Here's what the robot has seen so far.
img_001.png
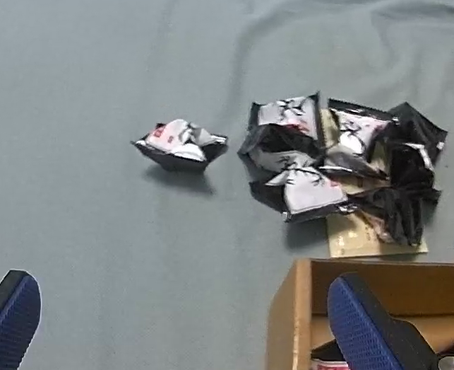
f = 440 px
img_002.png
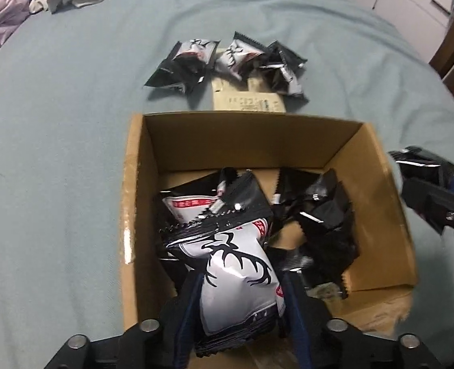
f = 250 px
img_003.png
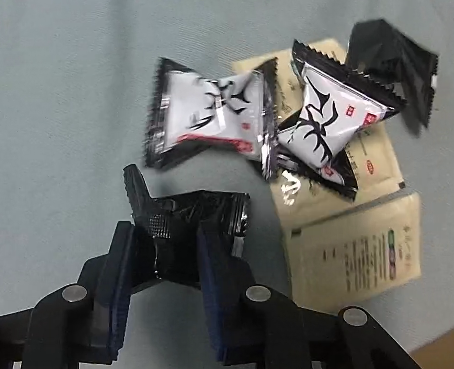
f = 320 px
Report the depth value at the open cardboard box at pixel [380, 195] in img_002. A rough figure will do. The open cardboard box at pixel [380, 195] in img_002 sits about 161mm away.
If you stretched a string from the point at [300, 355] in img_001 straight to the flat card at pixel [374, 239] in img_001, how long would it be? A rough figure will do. It's about 149mm.
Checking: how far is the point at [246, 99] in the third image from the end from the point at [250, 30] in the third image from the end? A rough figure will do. 114mm or so.
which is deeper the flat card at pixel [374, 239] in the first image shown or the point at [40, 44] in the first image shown The point at [40, 44] in the first image shown is farther.
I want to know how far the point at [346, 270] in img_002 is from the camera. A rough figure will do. The depth is 171mm.
